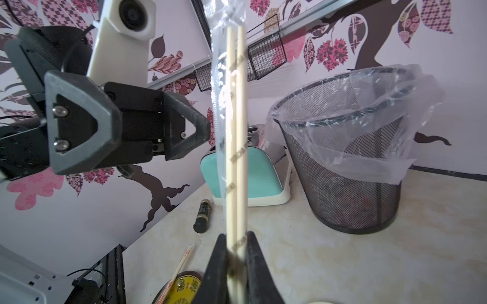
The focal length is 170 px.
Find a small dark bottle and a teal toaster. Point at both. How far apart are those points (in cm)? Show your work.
Small dark bottle: at (200, 226), depth ≈ 53.5 cm
Teal toaster: at (267, 163), depth ≈ 45.7 cm
Offset in the image plane ≈ 27.6 cm
Depth offset = 53.5 - 45.7 = 7.8 cm
Distance = √(offset in the image plane² + depth offset²) = √(27.6² + 7.8²) = 28.7 cm
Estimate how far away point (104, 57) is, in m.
0.14
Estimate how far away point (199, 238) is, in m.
0.54
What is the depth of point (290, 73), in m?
0.62
